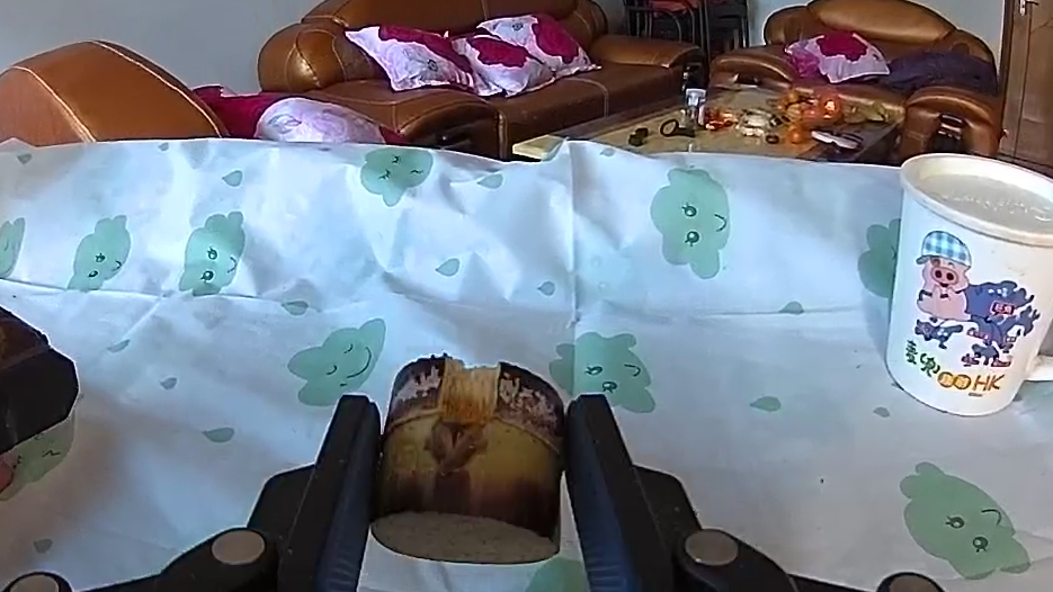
Prompt: Looking from the white cartoon mug at (993,247) in the image, is the cut stub at (473,439) up or down?
Response: down

Prompt: hey, in this photo is the white cartoon mug at (993,247) on the left or right side of the cut stub at (473,439)?
Response: right

Prompt: If the fingers spread to 0.57 inches, is the cut stub at (473,439) too wide for them? (Y/N)
Response: Y

Prompt: Benchmarked against the cut stub at (473,439), is the white cartoon mug at (993,247) farther or closer from the viewer's standpoint?
Response: farther

